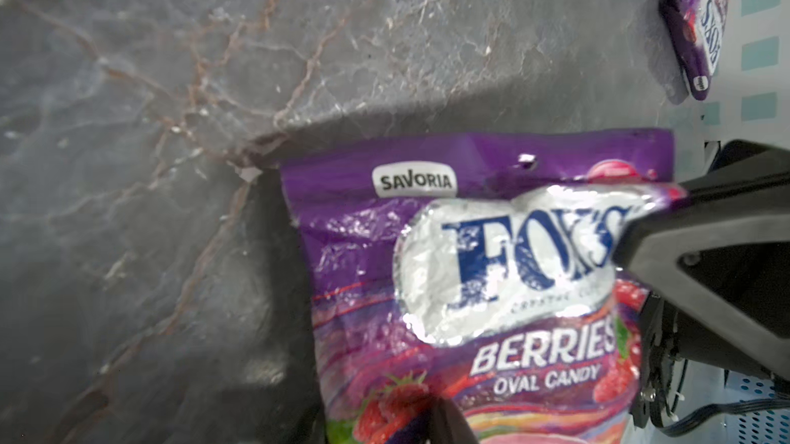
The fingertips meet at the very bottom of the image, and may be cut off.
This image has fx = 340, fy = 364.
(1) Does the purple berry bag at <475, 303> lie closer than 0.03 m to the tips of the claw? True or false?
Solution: False.
